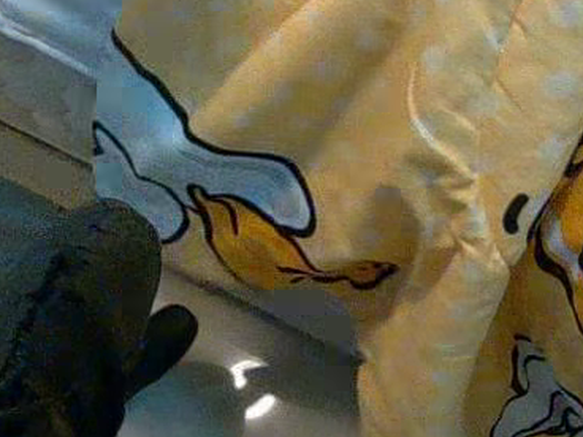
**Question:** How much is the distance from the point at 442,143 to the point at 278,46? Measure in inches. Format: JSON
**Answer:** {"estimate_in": 3.8}

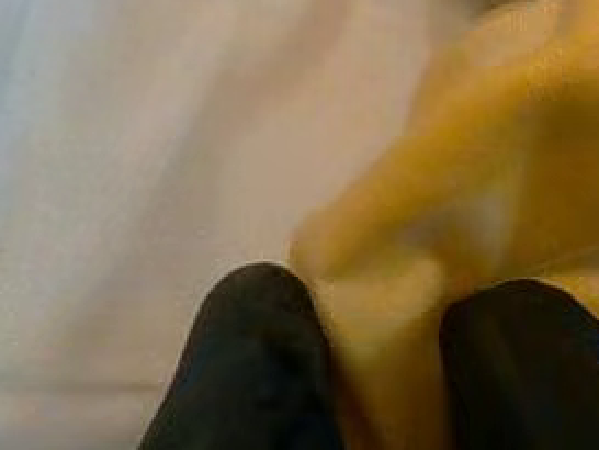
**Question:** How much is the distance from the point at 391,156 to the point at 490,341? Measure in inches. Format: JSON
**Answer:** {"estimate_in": 0.8}

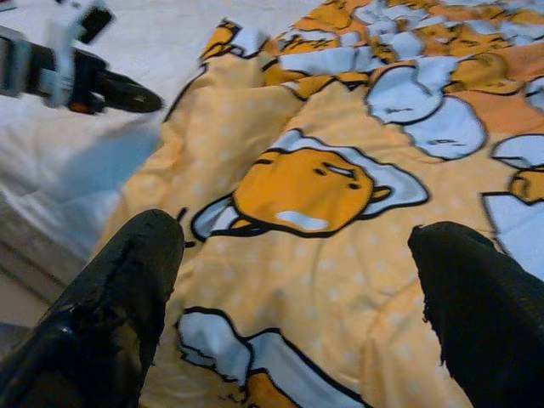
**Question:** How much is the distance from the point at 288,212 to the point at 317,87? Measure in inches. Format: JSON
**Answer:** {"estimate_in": 8.8}

